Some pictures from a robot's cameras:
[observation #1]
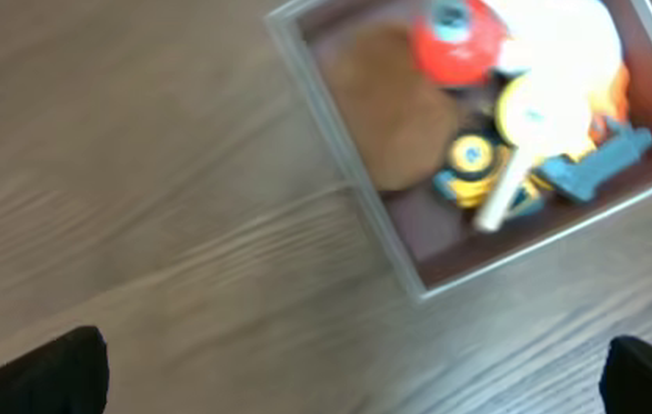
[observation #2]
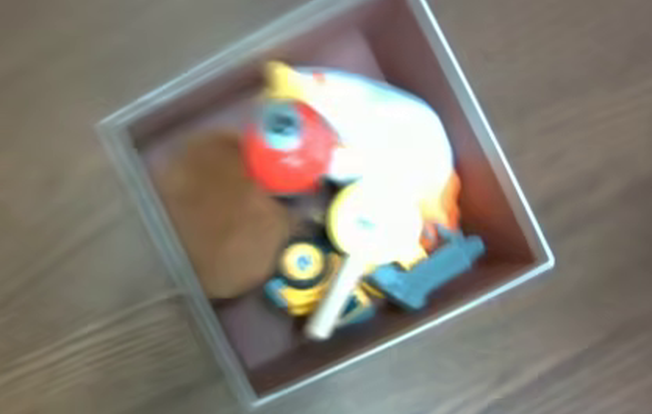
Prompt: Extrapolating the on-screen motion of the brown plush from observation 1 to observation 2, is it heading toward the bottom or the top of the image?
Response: the bottom

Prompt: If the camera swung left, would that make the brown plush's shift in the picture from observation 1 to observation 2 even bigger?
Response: no

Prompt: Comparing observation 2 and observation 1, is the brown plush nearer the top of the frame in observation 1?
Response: yes

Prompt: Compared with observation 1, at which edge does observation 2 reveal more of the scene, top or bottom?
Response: top

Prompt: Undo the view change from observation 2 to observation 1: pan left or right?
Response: right

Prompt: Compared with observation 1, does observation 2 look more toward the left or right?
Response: right

